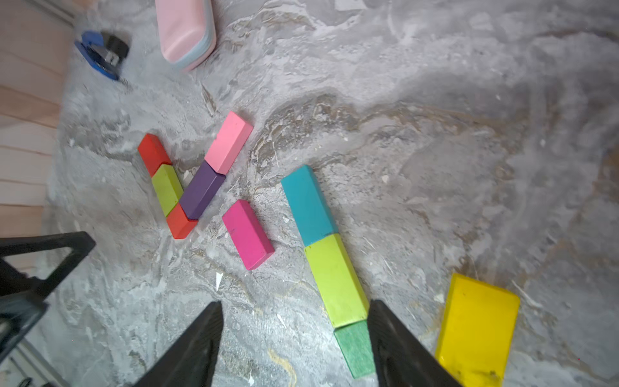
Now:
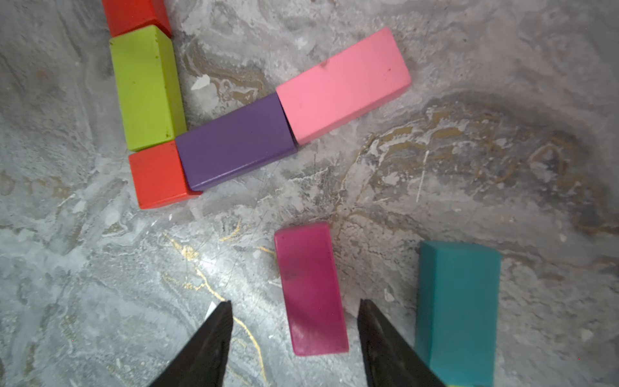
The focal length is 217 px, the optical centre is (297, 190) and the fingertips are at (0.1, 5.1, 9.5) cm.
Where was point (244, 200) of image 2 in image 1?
[214, 213]
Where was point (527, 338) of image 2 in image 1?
[357, 199]
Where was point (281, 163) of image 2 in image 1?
[221, 187]
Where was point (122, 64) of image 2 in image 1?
[157, 185]
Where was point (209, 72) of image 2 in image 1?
[187, 168]
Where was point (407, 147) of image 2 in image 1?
[264, 146]
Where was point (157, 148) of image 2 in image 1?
[174, 209]
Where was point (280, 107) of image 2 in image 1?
[208, 164]
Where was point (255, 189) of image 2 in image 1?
[216, 205]
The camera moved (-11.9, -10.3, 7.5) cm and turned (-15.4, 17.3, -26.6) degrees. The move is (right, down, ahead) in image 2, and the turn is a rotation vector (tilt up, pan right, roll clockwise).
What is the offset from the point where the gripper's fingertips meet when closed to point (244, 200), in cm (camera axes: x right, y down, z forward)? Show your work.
Match in image 1: (214, 213)
Lens distortion: small
Without the rotation = (214, 213) rotated by (15.4, -17.3, 26.6) degrees = (136, 88)
Shift in y = 88 - 200 = -112 px
Pixels from centre = 88 - 190 = -102 px
Depth = (focal length * move down - pixels from centre * move ahead) / shift = (217 * (-10.3) - (-102) * 7.5) / (-112) = (-2235.1 - (-765)) / (-112) = -1470.1 / (-112) = 13.1 cm
Right of the camera = (x - centre x) * depth / focal length = (244 - 297) * 13.1 / 217 = -3.2 cm
Down from the camera = (y - centre y) * depth / focal length = (200 - 190) * 13.1 / 217 = 0.6 cm
From the fingertips = (right, down, depth) - fingertips = (-3.2, 0.6, 13.1) - (0.1, 5.1, 9.5) = (-3.3, -4.5, 3.6) cm
Is that point where the fingertips would close? no
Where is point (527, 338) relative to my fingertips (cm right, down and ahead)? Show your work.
Match in image 1: (357, 199)
Lens distortion: small
Without the rotation = (357, 199) rotated by (15.4, -17.3, 26.6) degrees = (296, 153)
Shift in x = 296 - 527 = -231 px
Pixels from centre = 296 - 297 = -1 px
Depth = (focal length * move right - pixels from centre * move ahead) / shift = (217 * (-11.9) - (-1) * 7.5) / (-231) = (-2582.3 - (-7.5)) / (-231) = -2574.8 / (-231) = 11.1 cm
Right of the camera ≈ 11.8 cm
Down from the camera ≈ 7.1 cm
From the fingertips = (right, down, depth) - fingertips = (11.8, 7.1, 11.1) - (0.1, 5.1, 9.5) = (11.7, 2.0, 1.6) cm
Is that point where the fingertips would close? no
